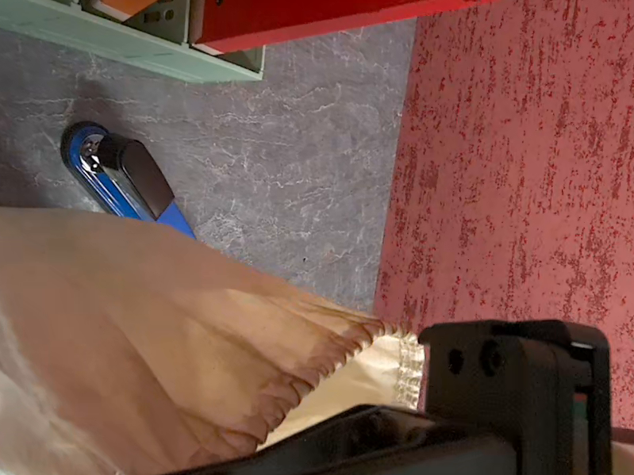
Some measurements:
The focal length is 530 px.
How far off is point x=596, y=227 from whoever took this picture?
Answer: Approx. 71.4 cm.
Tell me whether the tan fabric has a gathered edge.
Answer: Yes, the tan fabric has a gathered, ruffled edge.
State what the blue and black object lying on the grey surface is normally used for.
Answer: It is a stapler, normally used to fasten sheets of paper together.
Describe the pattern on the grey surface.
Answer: Pale, stone-like veins
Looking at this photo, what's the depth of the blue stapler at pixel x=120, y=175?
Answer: Approx. 38.9 cm.
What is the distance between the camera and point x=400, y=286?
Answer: Approx. 87.5 cm.
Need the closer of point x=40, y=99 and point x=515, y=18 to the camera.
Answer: Point x=40, y=99.
